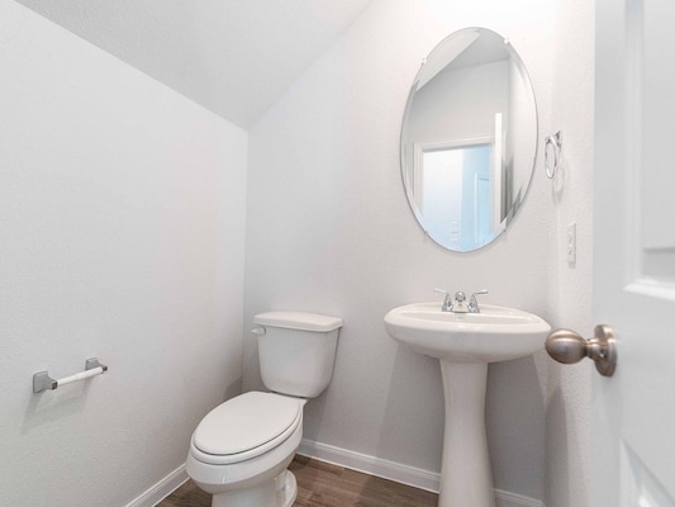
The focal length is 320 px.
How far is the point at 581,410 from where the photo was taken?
2.89 ft

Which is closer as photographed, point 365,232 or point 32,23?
point 32,23

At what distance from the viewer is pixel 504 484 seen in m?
1.31

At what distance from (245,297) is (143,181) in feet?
2.71

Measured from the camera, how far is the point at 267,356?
1.56 meters

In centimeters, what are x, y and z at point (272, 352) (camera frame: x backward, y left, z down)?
(-155, 32, 49)

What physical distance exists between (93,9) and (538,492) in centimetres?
237

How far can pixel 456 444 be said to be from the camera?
1.17 m

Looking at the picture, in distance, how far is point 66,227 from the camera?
1034 millimetres

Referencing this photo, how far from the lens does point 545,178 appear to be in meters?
1.27

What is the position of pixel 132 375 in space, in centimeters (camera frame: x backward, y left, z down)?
(-124, 82, 49)

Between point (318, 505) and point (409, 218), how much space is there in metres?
1.30

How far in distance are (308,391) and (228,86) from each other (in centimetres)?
153

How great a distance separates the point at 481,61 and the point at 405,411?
5.27 feet

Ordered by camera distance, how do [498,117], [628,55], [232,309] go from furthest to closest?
[232,309], [498,117], [628,55]

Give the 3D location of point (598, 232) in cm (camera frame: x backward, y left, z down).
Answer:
(-47, -38, -3)

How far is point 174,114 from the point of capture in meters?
1.41

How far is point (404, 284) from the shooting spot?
58.7 inches

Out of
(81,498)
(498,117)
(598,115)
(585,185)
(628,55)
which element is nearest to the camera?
(628,55)

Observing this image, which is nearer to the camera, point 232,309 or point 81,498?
point 81,498

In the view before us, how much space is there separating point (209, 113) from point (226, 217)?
529 mm

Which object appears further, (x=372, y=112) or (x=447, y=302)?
(x=372, y=112)

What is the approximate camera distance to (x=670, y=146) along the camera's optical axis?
31 cm
